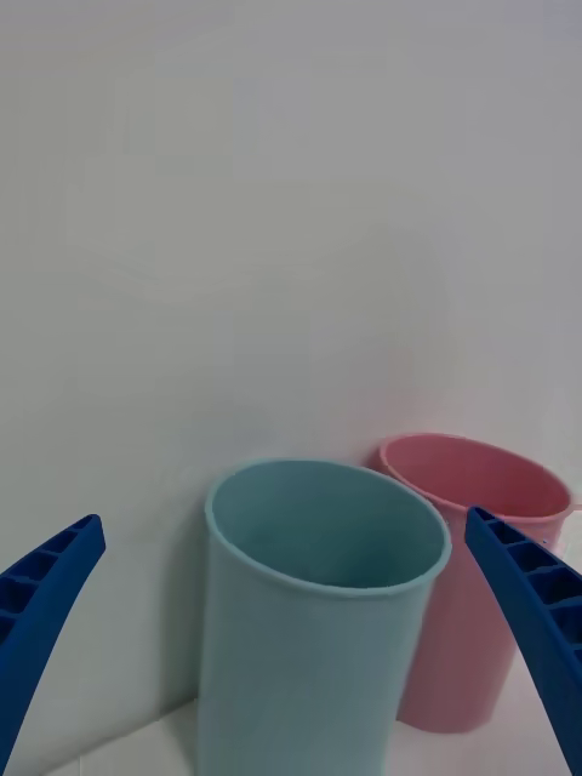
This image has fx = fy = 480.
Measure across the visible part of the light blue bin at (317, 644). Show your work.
Real size ≈ 13.8 cm
Opposite edges: (205, 616), (420, 624)
Size in the image = √((420 - 205)² + (624 - 616)²) = 215 px
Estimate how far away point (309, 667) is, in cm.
27.2
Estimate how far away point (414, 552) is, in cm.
35.5
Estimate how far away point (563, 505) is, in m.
0.397
